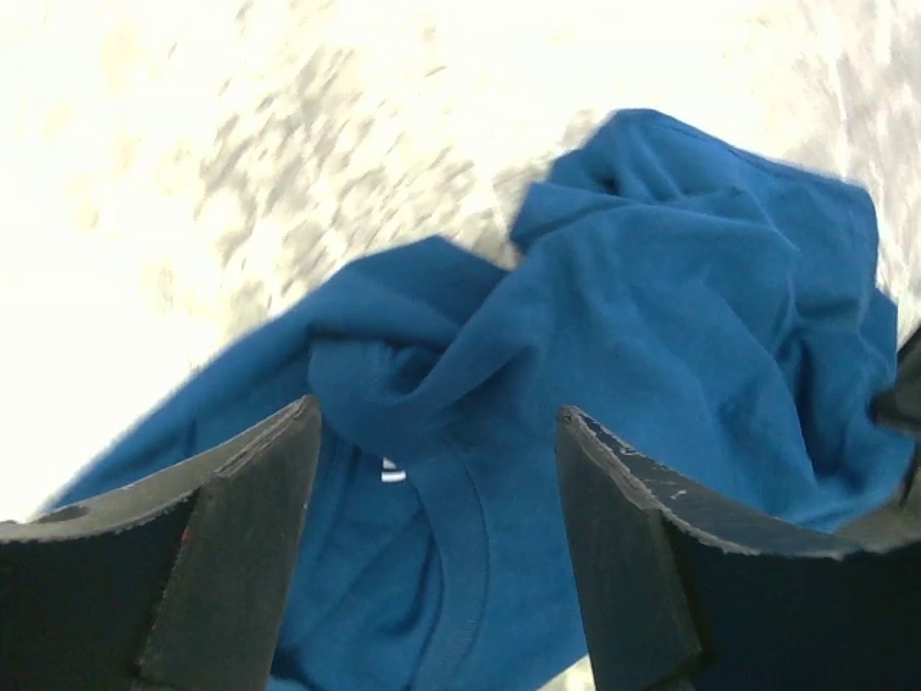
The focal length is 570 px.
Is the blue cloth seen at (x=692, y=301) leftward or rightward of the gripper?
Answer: right
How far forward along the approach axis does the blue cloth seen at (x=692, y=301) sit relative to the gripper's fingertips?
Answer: 7.4 centimetres
